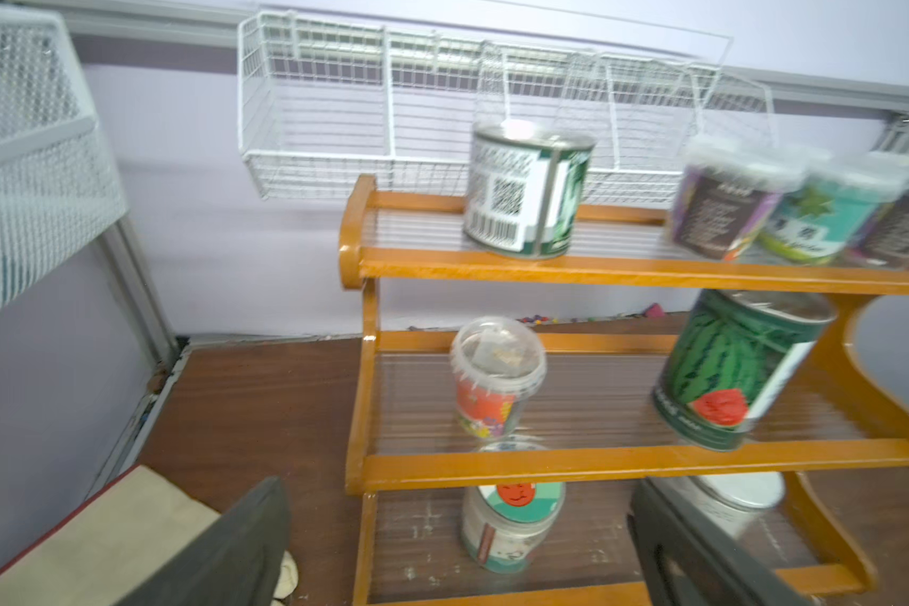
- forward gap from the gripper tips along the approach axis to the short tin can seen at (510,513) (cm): 11.9
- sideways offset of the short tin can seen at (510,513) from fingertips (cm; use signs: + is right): 4.4
